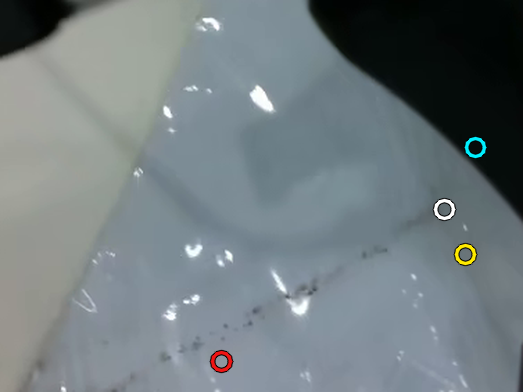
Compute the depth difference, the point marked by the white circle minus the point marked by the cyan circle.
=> 138 mm.
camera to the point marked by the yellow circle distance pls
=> 261 mm.
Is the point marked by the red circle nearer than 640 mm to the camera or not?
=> Yes.
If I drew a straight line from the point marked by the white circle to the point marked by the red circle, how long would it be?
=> 86 mm.
